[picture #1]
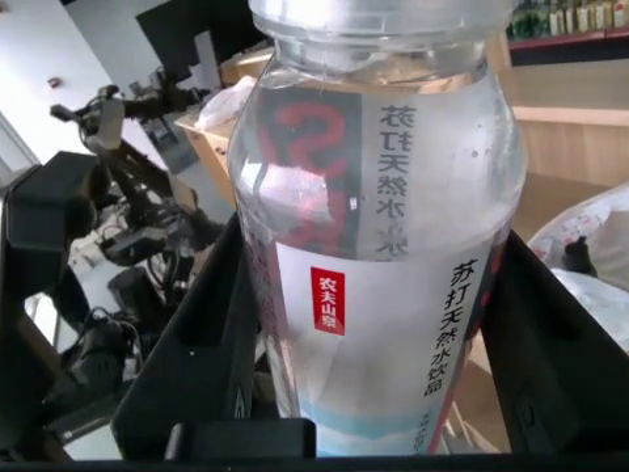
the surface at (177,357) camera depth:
7.8 centimetres
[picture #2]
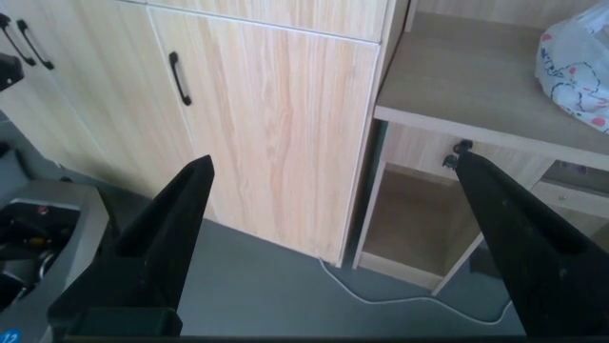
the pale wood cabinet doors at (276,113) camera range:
66.1 centimetres
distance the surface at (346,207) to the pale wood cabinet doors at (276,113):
30.7 centimetres
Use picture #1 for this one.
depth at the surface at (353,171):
7.2 centimetres
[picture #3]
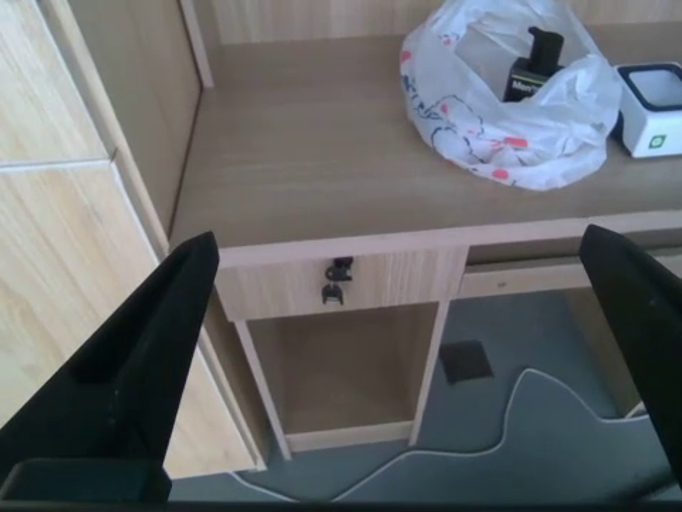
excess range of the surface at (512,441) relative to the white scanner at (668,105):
49.3 centimetres
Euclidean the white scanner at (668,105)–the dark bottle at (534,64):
17.6 centimetres
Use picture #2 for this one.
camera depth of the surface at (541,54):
59.6 centimetres
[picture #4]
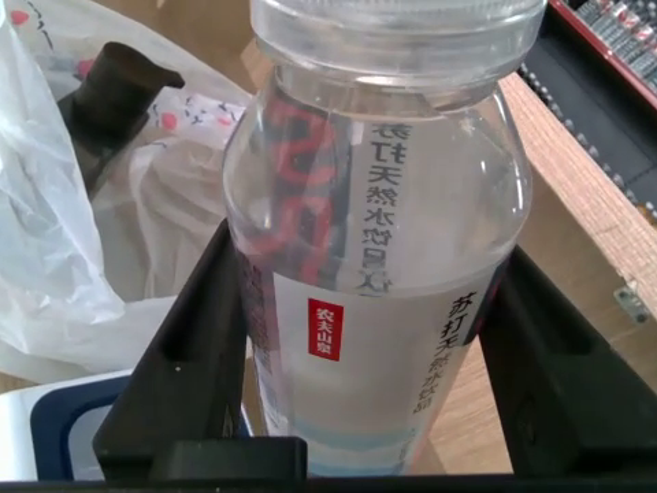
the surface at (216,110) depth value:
34.9 centimetres
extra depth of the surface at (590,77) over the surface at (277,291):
192.7 centimetres
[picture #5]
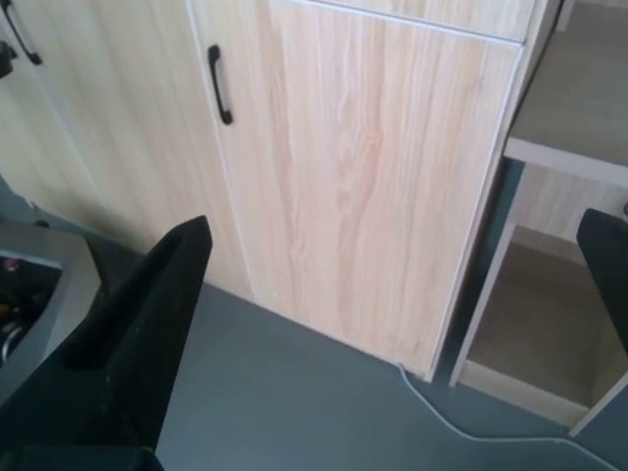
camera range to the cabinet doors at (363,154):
68.9 centimetres
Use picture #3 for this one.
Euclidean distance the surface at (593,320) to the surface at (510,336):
19.9 centimetres
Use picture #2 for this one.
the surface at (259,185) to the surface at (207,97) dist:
27.9 centimetres
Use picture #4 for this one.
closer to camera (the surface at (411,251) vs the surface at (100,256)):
the surface at (411,251)
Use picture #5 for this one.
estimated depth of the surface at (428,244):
74.7 centimetres
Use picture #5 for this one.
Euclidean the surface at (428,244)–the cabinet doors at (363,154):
18.2 centimetres
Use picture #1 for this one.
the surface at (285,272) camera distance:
8.6 centimetres
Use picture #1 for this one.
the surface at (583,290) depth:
58.0 centimetres
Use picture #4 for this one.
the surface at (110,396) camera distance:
18.2 centimetres
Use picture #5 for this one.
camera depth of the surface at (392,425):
102.9 centimetres
